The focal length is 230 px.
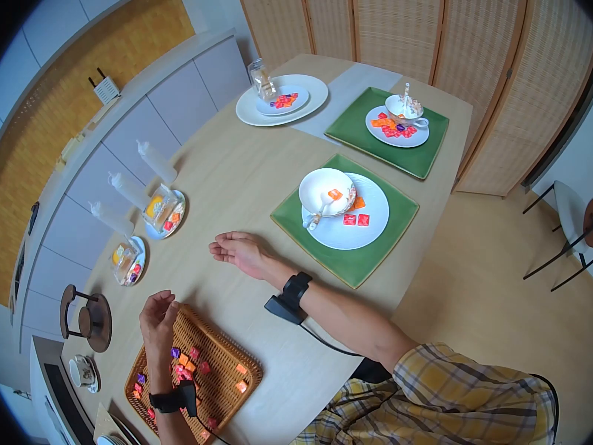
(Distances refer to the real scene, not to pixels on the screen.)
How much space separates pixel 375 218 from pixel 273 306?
256mm

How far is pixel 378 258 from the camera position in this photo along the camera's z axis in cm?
40.0

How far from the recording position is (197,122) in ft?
5.565

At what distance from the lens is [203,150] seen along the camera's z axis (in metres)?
0.638

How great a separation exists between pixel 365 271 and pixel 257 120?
527 millimetres

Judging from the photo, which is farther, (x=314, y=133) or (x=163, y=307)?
(x=314, y=133)

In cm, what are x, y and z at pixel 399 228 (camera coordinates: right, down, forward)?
(20.3, 1.1, 41.7)

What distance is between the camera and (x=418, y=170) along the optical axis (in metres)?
0.466

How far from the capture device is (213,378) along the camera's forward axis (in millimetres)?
362

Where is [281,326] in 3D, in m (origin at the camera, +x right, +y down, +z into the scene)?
(-0.029, 0.196, 0.400)

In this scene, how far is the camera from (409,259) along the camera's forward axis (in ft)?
1.346

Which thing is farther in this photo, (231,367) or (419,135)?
(419,135)

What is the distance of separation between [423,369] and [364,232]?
0.898 feet

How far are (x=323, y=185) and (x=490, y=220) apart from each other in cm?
127.1

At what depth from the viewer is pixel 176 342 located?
1.335 feet

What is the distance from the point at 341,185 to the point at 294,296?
0.776 ft

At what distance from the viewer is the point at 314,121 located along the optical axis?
0.607 meters

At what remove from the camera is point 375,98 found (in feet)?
1.988

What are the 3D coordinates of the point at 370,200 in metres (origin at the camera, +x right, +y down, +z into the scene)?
(0.151, -0.045, 0.452)

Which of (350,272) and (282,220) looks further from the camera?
(282,220)

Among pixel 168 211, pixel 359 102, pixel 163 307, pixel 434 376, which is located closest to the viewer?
pixel 434 376

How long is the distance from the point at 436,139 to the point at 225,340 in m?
0.703

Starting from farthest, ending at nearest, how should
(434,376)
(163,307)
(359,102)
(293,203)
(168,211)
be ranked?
(359,102)
(168,211)
(293,203)
(163,307)
(434,376)
